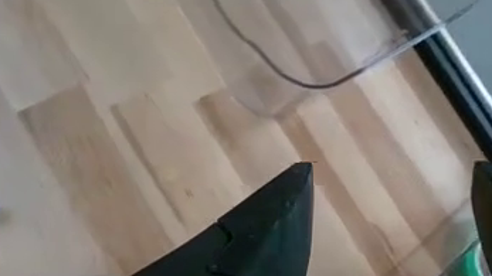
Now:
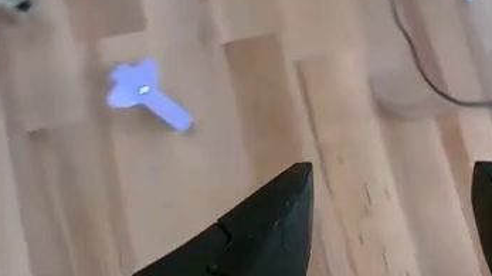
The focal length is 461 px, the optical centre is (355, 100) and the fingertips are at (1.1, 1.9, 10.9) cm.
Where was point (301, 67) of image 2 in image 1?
[119, 111]
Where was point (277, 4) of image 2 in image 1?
[70, 53]
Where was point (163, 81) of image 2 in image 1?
out of view
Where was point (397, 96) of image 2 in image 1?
[233, 111]
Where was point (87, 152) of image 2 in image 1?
out of view
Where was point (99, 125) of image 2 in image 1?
out of view
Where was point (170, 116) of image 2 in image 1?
out of view
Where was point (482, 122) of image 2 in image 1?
[324, 111]
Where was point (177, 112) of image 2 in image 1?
out of view
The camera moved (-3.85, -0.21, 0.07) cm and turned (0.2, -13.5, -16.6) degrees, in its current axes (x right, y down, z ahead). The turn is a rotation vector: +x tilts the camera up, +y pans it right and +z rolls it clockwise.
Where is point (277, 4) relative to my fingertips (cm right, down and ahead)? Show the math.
Same point in image 1: (70, 53)
Lens distortion: small
Corrected for the turn = (70, 53) rotated by (-0.2, 13.5, 16.6) degrees = (224, 2)
Parallax in x = 224 − 277 = -53 px
Pixels from centre = 224 − 355 = -131 px
Depth = (focal length × move right − pixels from centre × move ahead) / parallax = (461 × (-3.85) − (-131) × 0.07) / (-53) = (-1774.85 − (-9.17)) / (-53) = -1765.68 / (-53) = 33.3 cm
Right of the camera = (x − centre x) × depth / focal length = (277 − 355) × 33.3 / 461 = -5.6 cm
Down from the camera = (y − centre y) × depth / focal length = (4 − 100) × 33.3 / 461 = -6.9 cm
From the fingertips = (right, down, depth) − fingertips = (-5.6, -6.9, 33.3) − (1.1, 1.9, 10.9) = (-6.7, -8.8, 22.4) cm
Would closing now pinch that exact spot? no
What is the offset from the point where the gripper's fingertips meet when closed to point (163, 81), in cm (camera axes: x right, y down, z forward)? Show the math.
Same point in image 1: out of view, so can't triangulate
Estimated depth ≈ 29.4 cm
Right of the camera = (x − centre x) × depth / focal length = (163 − 355) × 29.4 / 461 = -12.2 cm
Down from the camera = (y − centre y) × depth / focal length = (81 − 100) × 29.4 / 461 = -1.2 cm
From the fingertips = (right, down, depth) − fingertips = (-12.2, -1.2, 29.4) − (1.1, 1.9, 10.9) = (-13.3, -3.1, 18.5) cm
Would closing now pinch that exact spot? no
